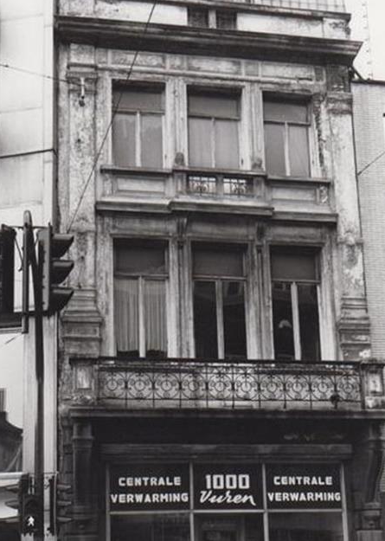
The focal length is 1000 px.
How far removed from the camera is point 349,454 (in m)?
19.8

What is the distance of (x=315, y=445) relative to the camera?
19.6m

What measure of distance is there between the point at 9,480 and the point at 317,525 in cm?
605

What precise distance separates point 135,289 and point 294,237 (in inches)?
139

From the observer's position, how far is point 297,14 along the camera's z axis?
73.5ft

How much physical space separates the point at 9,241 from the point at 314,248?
30.6 ft

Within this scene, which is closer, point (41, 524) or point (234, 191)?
point (41, 524)

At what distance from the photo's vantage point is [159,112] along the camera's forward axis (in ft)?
70.6

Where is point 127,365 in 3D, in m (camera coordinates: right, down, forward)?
(-1.23, 1.81, 18.97)

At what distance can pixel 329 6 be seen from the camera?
906 inches

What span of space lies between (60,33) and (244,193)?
5.10m

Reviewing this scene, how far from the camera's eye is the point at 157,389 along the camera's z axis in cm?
1896

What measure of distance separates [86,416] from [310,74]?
923cm

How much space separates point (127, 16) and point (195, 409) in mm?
8687

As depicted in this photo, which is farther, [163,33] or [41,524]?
[163,33]

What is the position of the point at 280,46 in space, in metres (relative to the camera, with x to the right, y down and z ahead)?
(1.92, -4.88, 21.93)

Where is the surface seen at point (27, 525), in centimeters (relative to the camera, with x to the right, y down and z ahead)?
(-237, 366, 1428)

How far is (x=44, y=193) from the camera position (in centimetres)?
2012

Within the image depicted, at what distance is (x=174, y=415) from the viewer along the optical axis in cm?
1859

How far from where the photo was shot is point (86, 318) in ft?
64.1
